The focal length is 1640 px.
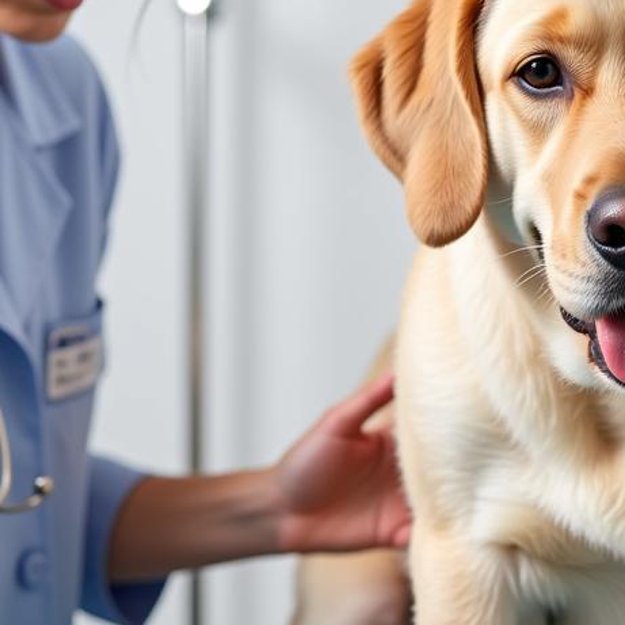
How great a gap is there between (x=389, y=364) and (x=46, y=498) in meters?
0.32

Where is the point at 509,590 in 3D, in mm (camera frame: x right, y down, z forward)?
(127, 180, 1055)

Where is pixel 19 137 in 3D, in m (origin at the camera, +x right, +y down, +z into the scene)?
(-0.25, -0.15, 1.44)

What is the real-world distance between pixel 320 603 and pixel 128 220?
0.93 m

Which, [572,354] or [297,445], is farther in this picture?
[297,445]

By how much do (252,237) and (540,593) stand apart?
3.66ft

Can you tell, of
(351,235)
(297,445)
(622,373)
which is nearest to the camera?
(622,373)

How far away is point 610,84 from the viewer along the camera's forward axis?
0.97 metres

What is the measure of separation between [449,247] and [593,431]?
0.61 feet

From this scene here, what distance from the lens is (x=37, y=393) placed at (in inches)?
53.8

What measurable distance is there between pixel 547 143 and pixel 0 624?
615mm

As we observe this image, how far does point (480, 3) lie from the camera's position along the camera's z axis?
41.8 inches

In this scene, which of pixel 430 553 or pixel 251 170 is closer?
pixel 430 553

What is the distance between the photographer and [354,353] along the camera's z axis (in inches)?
82.9

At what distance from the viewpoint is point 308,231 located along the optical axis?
2.11 metres

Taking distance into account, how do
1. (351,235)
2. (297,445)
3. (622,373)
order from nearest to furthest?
1. (622,373)
2. (297,445)
3. (351,235)

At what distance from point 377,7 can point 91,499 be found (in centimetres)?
82

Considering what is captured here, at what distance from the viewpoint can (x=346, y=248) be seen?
210 centimetres

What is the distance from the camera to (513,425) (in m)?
1.03

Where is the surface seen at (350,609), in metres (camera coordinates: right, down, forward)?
(0.03, 0.24, 1.31)

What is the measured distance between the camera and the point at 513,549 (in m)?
1.05

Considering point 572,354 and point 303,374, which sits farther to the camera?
point 303,374

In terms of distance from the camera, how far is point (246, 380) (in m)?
2.13
